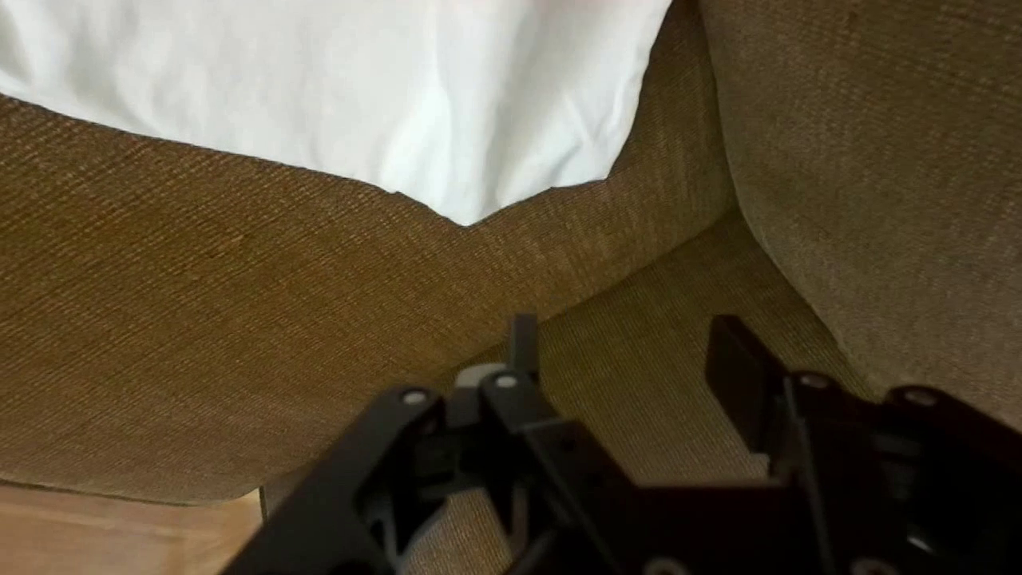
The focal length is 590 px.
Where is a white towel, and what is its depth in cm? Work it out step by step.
Position in the image: (344, 88)
Edges: (58, 113), (635, 113)
Size in pixels = 635 - 58 = 577 px
Physical size: about 26.9 cm
Depth = focal length * physical size / size in pixels = 590 * 26.9 / 577 = 27.5 cm
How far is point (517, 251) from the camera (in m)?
0.448
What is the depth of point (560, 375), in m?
0.544
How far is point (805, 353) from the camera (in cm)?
47.0
